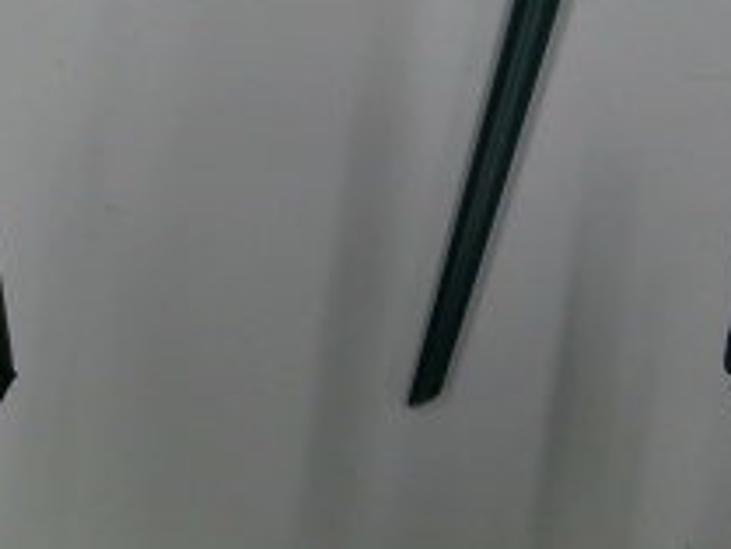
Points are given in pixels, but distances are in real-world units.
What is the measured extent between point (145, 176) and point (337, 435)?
65 millimetres

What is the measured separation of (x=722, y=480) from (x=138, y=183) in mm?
121

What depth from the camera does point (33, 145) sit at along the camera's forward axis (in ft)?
0.515

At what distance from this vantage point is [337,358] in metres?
0.147

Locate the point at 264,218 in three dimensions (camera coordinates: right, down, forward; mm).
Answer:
(-20, -11, 148)

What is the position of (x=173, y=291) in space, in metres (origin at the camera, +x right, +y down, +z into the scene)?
(-0.039, 0.004, 0.152)

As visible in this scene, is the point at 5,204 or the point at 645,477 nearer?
the point at 645,477

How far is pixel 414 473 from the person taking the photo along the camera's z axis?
14.5cm

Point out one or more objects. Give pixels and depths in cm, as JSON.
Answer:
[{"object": "pencil", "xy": [512, 106], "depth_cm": 13.8}]

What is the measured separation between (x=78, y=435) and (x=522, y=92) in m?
0.113

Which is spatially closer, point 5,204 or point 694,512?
point 694,512

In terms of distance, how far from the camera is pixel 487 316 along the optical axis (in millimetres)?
141

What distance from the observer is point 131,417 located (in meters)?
0.155

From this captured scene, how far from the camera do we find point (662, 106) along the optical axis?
13.4 centimetres

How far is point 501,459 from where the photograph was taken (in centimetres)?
14.2

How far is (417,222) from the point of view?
14.3cm
